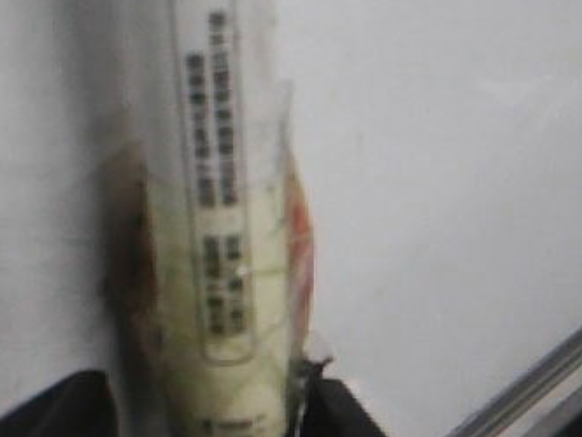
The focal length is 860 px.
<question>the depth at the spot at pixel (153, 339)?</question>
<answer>9.9 cm</answer>
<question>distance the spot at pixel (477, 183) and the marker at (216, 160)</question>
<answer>7.3 cm</answer>
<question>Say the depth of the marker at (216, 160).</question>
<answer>8.3 cm</answer>
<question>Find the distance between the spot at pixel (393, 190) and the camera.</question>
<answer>13.3 cm</answer>
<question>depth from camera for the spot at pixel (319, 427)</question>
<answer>10.2 cm</answer>
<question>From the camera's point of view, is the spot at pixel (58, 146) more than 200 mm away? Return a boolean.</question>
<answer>False</answer>
